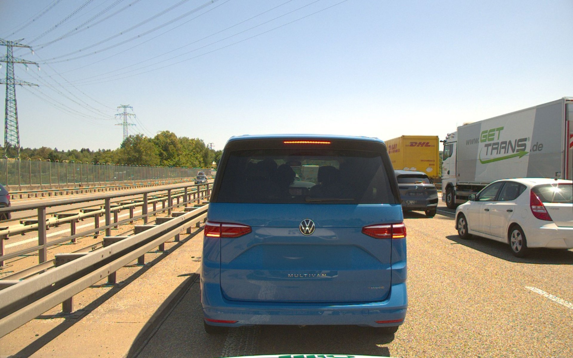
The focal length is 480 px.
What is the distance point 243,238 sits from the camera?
4.03 m

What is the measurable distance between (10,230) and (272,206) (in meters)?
5.57

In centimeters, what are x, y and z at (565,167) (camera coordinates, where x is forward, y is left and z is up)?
(1362, -774, 23)

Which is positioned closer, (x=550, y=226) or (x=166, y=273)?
(x=166, y=273)

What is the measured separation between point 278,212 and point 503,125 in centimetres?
1575

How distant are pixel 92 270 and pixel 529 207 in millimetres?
7830

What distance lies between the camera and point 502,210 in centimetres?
1002

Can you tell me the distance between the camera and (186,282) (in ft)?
21.6

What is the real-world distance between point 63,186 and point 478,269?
52837 mm

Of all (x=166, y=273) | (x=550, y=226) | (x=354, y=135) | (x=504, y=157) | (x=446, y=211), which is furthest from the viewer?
(x=446, y=211)

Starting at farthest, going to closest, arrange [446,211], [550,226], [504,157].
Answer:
1. [446,211]
2. [504,157]
3. [550,226]

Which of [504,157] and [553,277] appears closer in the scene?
[553,277]

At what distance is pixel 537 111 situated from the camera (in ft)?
50.3

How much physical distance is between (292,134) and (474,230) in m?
8.48

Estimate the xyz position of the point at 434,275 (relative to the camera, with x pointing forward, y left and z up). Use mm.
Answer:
(7484, -2233, -1469)

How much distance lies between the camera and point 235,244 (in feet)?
13.3

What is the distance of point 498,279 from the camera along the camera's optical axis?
7238 millimetres

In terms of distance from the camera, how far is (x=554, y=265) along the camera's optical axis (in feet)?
27.3

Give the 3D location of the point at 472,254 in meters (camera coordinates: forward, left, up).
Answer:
(9.54, -3.60, -1.48)

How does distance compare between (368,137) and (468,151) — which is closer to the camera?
(368,137)

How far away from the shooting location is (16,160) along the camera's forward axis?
44143 millimetres

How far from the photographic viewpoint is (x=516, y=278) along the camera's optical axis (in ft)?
24.0

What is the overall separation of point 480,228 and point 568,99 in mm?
5554
